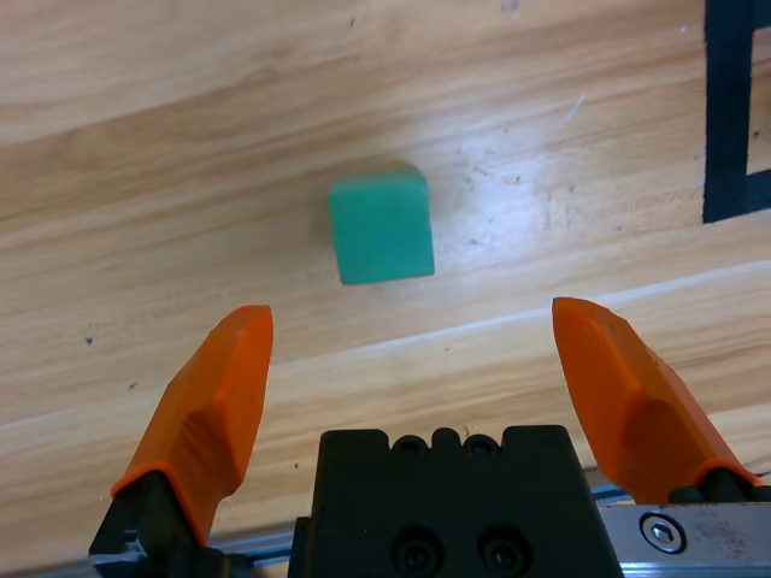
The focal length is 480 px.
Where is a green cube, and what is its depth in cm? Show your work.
Location: (381, 219)
Opposite edges: (334, 233), (429, 222)
Apparent size = √((429 − 334)² + (233 − 222)²) = 96 px
Physical size ≈ 3.9 cm
Depth = focal length × physical size ÷ apparent size = 480 × 3.9 ÷ 96 = 19.5 cm
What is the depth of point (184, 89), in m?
0.210
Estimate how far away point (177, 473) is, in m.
0.085
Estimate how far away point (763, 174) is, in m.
0.226
